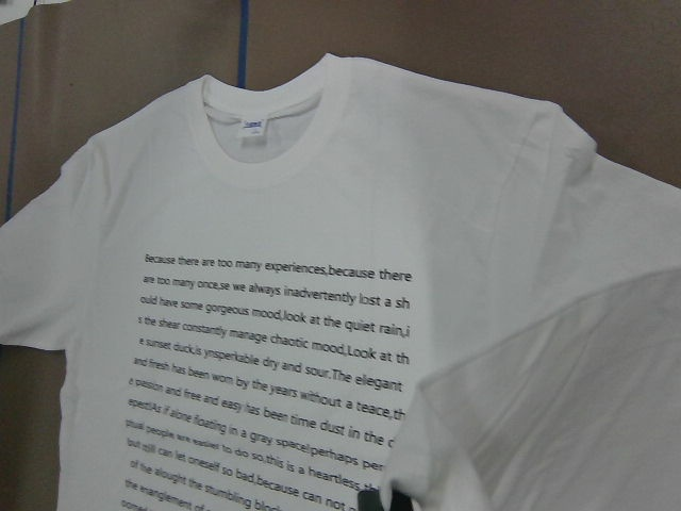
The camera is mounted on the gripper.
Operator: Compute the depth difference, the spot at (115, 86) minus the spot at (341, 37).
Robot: 13.5 centimeters
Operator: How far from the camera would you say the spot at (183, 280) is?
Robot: 51.5 centimeters
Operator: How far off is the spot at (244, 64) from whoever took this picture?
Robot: 50.6 centimeters
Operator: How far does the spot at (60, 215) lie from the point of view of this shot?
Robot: 61.9 centimeters
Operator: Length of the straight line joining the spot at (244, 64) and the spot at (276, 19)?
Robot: 5.4 centimeters
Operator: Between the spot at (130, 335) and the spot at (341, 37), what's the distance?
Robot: 38.1 centimeters
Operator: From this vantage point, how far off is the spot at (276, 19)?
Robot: 49.2 centimeters
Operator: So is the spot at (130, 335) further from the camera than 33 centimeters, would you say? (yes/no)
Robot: yes
